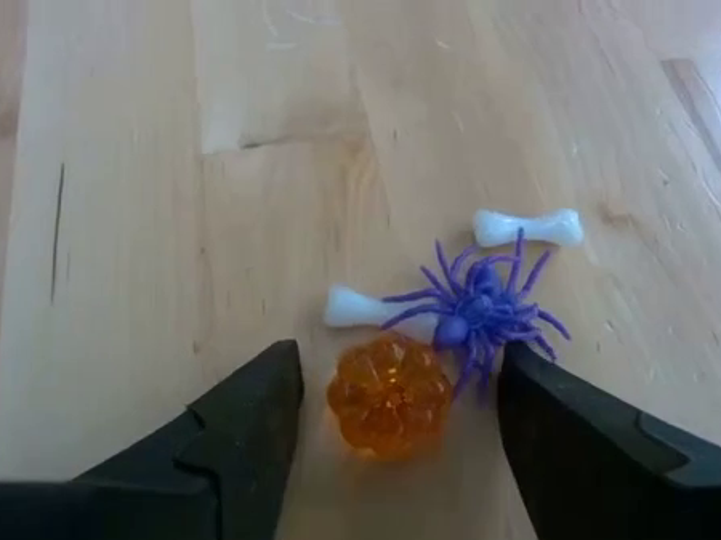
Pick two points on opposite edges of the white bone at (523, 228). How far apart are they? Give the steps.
Actual size ≈ 2.3 cm
Edges: (475, 229), (580, 227)
Apparent size = sqrt((580 - 475)^2 + (229 - 227)^2) = 105 px
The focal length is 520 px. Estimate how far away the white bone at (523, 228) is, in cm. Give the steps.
Distance from the camera = focal length * actual size / apparent size = 520 * 2.3 / 105 = 11.4 cm
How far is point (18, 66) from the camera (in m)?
0.119
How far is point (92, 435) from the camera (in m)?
0.091
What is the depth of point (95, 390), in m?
0.094
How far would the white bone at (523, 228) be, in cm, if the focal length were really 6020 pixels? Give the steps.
Distance from the camera = focal length * actual size / apparent size = 6020 * 2.3 / 105 = 131.9 cm
